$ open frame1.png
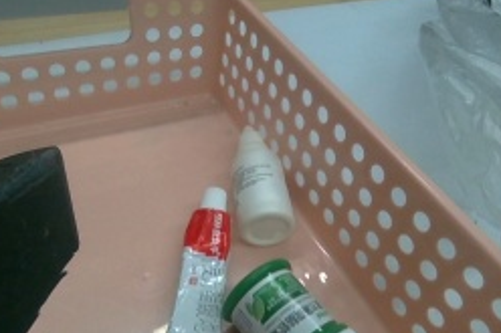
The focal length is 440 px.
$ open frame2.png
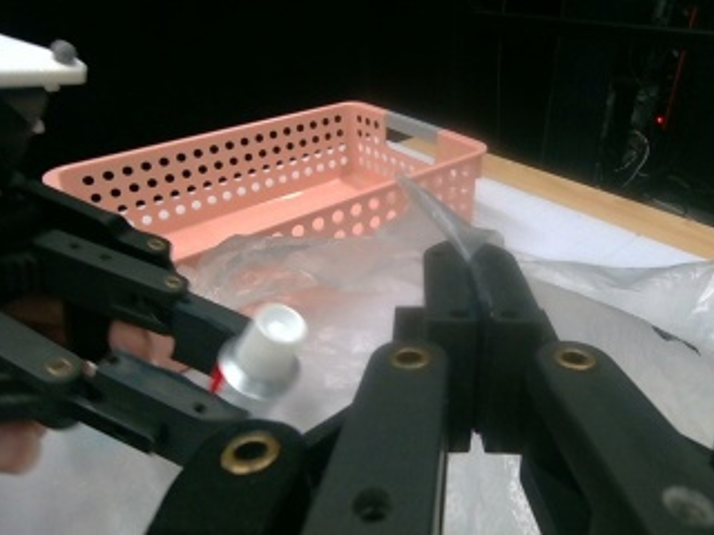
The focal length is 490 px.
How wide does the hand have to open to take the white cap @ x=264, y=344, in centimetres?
About 2.6 cm.
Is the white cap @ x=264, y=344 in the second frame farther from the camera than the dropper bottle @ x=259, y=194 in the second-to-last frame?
No.
